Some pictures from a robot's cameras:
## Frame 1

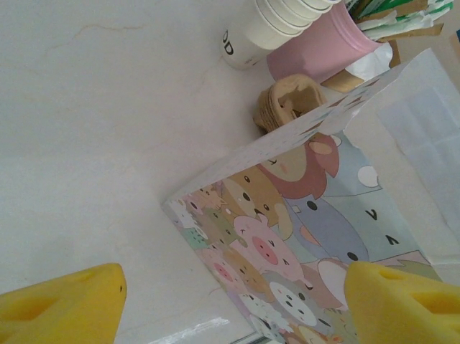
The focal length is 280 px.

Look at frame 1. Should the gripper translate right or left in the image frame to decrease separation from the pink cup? Right
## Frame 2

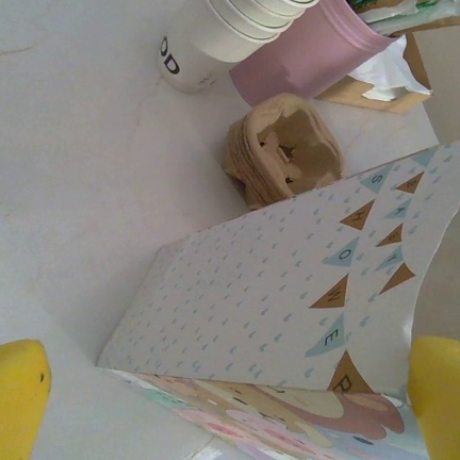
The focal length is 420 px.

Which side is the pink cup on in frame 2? Right
